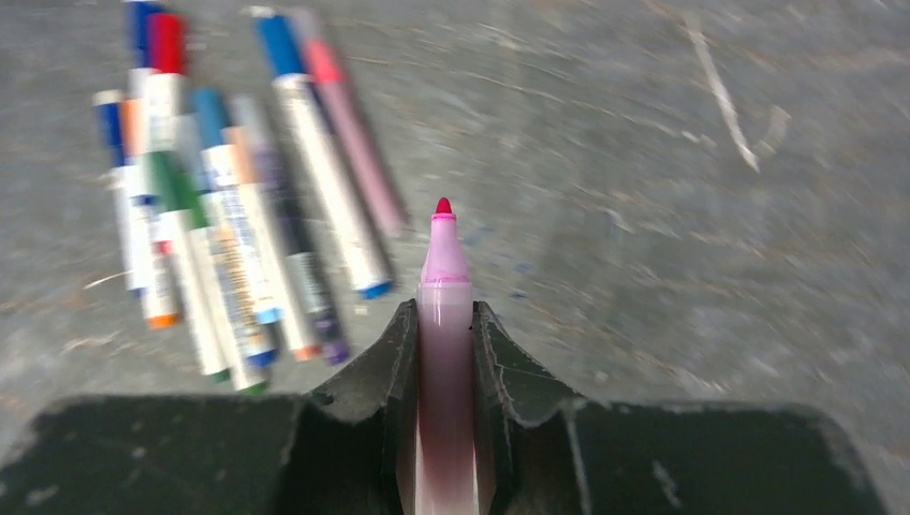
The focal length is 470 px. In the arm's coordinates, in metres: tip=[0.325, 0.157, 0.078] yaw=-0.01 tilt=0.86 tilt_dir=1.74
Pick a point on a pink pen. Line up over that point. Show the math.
Pink pen: at (443, 263)
Going straight down, the gripper lands at: (479, 288)
Gap right in the image ≈ 0.004 m
Gap up in the image ≈ 0.017 m
Image right, in the arm's axes = (cos(yaw), sin(yaw)) = (cos(-0.01), sin(-0.01)) = (1.000, -0.010)
Image up, in the arm's axes = (-sin(yaw), cos(yaw)) = (0.010, 1.000)
Move = gap right × image right + gap up × image up = 0.004 × (1.000, -0.010) + 0.017 × (0.010, 1.000) = (0.004, 0.017) m
Goal = tip + move = (0.325, 0.157) + (0.004, 0.017) = (0.329, 0.174) m
Length of the move = √(0.004² + 0.017²) = 0.017 m
Lined up to begin with (within 0.02 m)? 0.017 < 0.02, so yes
